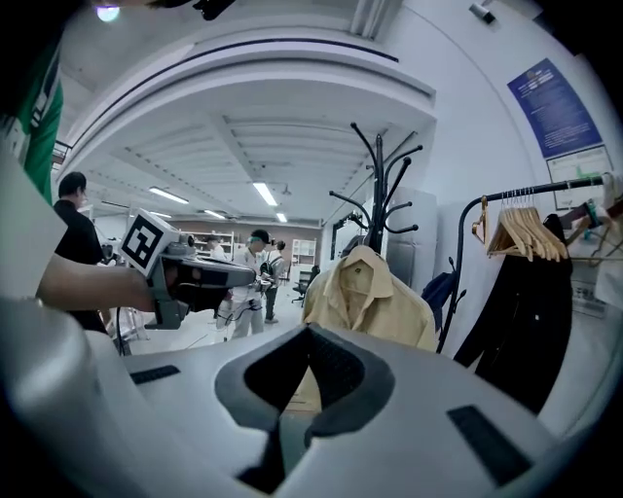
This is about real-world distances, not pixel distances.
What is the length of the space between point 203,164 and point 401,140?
2928 mm

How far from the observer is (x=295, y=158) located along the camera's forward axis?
1988mm

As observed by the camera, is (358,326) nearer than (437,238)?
Yes

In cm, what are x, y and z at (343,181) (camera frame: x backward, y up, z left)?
(-261.9, 128.9, -59.2)

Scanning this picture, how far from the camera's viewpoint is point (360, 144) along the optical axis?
1544 millimetres

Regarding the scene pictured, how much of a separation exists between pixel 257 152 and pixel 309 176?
1014mm

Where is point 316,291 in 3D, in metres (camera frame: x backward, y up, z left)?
(-0.573, -0.169, -0.019)

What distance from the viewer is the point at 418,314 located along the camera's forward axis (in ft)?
1.031

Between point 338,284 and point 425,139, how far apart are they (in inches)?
53.93

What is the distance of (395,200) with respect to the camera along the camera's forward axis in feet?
2.386

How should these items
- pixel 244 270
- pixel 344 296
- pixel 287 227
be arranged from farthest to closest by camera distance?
pixel 287 227 > pixel 344 296 > pixel 244 270

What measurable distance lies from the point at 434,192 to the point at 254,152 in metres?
2.233

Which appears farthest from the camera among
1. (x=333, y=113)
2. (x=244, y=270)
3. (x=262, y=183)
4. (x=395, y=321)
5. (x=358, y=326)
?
(x=262, y=183)

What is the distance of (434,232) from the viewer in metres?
0.744

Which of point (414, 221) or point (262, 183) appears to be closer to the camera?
point (414, 221)

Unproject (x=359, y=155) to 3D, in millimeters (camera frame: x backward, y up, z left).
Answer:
(-1771, 1296, -656)

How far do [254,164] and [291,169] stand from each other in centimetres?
63.0

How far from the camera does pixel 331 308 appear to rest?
509 millimetres

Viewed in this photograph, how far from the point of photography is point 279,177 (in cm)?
258.8

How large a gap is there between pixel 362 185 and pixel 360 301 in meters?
2.247

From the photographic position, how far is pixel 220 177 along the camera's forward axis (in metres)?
2.463

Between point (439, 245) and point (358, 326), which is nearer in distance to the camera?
point (358, 326)

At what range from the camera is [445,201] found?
743 mm
